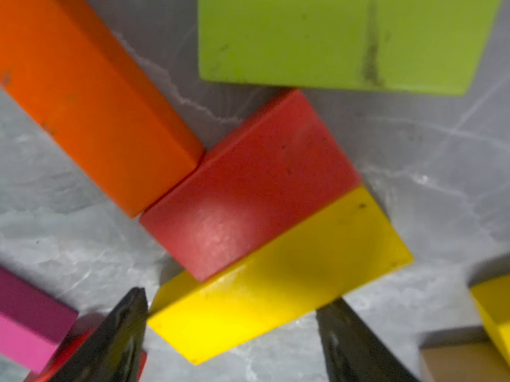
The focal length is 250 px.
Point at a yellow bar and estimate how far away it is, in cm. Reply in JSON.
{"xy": [343, 247], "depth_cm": 7.4}
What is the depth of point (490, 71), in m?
0.067
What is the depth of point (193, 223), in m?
0.077
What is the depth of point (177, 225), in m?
0.077
